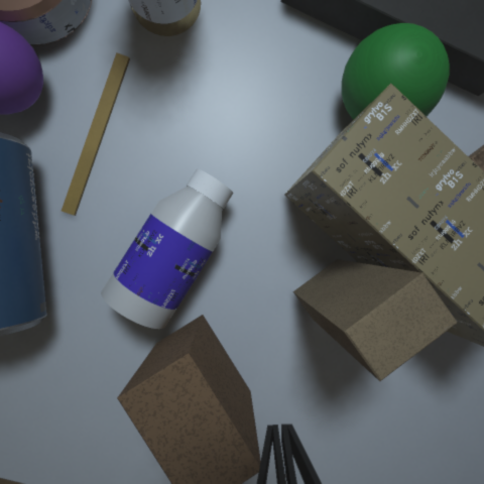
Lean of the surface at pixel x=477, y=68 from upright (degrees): 0
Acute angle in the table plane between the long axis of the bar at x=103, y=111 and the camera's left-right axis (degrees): 71
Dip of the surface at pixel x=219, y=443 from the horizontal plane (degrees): 0
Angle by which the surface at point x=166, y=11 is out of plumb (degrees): 0
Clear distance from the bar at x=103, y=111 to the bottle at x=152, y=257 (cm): 5.5
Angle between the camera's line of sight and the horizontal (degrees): 88
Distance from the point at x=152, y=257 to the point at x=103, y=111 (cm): 12.4
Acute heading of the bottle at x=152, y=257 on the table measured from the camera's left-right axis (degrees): 58
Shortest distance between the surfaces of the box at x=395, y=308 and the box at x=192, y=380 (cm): 6.7
